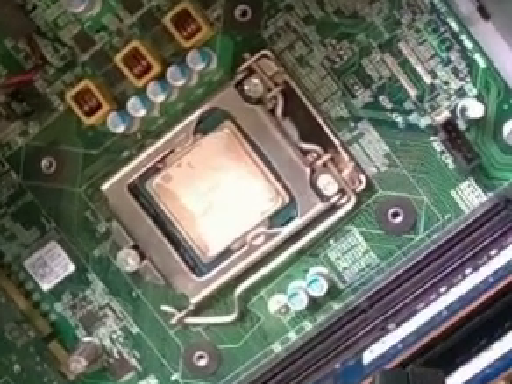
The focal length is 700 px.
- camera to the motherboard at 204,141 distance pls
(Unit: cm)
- Looks like 20.2 cm.
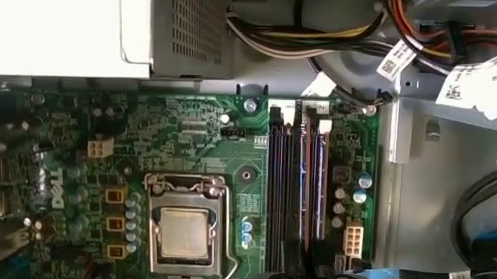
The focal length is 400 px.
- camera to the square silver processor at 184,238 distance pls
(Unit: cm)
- Looks like 24.8 cm.
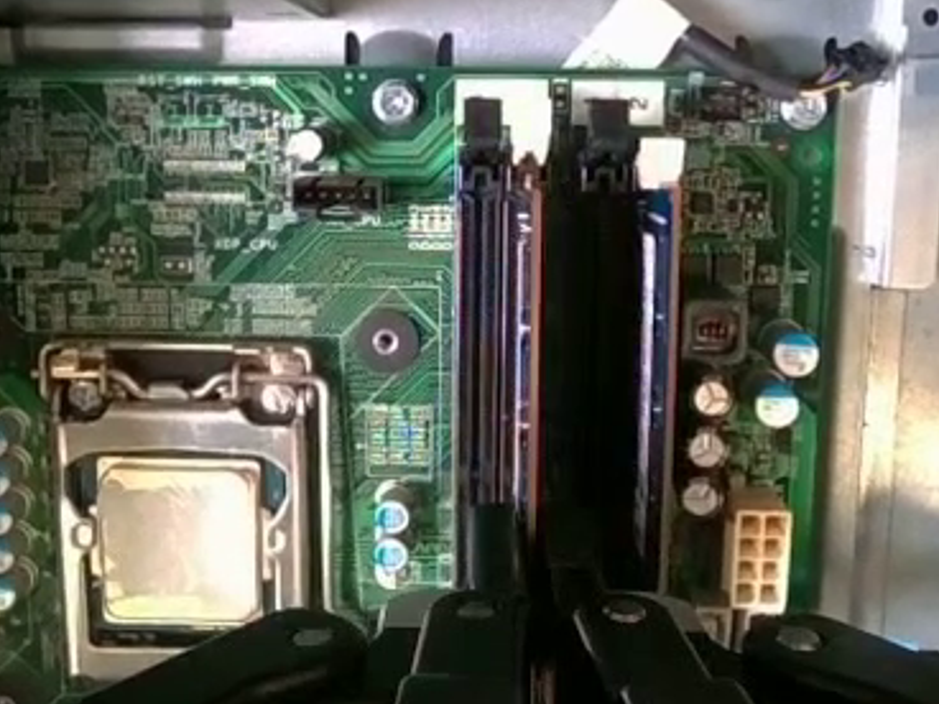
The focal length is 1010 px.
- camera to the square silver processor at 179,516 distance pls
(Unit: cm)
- Looks like 18.6 cm.
